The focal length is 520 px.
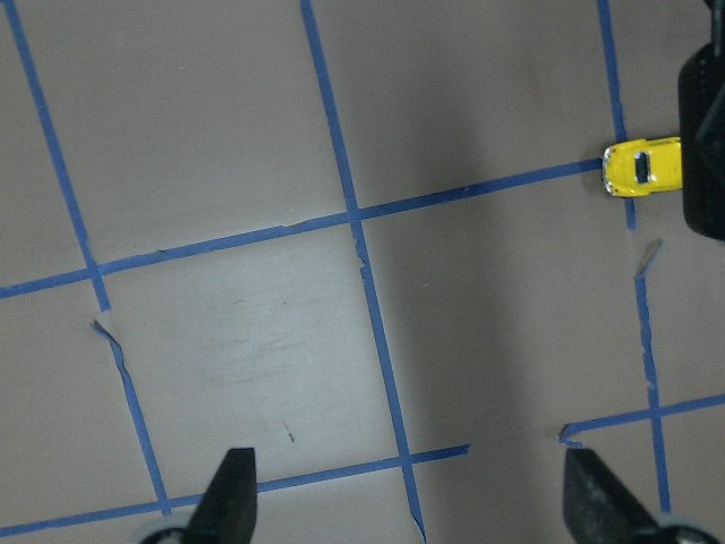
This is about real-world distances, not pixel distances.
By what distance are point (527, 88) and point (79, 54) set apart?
380mm

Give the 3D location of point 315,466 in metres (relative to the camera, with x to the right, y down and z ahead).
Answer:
(-0.050, 0.189, 0.508)

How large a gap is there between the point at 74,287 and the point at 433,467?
376 mm

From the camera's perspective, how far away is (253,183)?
460 mm

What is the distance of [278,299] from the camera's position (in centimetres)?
47.9

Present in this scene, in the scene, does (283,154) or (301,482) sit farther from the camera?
(301,482)

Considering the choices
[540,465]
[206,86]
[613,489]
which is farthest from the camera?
[540,465]

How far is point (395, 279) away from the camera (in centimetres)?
47.5

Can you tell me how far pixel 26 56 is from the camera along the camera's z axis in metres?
0.441

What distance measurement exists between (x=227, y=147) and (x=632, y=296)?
1.269ft

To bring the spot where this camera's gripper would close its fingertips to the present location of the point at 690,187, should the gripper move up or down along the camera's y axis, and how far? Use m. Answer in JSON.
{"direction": "up", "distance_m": 0.098}

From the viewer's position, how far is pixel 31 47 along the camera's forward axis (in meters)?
0.440

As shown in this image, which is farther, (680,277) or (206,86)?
(680,277)

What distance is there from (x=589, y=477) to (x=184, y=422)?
1.463 feet

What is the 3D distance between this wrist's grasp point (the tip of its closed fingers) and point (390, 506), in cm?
39.5

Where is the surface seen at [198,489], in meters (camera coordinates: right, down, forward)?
(-0.165, 0.213, 0.512)

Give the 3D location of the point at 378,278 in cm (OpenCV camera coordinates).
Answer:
(1.0, 0.6, 47.5)

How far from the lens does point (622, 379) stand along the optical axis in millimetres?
492

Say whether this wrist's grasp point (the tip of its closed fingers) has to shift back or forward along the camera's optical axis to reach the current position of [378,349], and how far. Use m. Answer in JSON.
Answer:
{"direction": "forward", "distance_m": 0.326}

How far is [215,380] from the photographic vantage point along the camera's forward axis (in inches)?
19.39

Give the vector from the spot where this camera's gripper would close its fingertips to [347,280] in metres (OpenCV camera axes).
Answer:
(-0.030, -0.050, 0.315)

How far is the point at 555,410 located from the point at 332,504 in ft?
0.770

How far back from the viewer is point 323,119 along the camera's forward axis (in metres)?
0.450

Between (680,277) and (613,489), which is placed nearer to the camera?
(613,489)

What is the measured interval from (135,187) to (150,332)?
0.132m

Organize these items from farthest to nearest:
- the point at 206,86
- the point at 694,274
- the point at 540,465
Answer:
the point at 540,465, the point at 694,274, the point at 206,86

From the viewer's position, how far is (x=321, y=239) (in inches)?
18.46
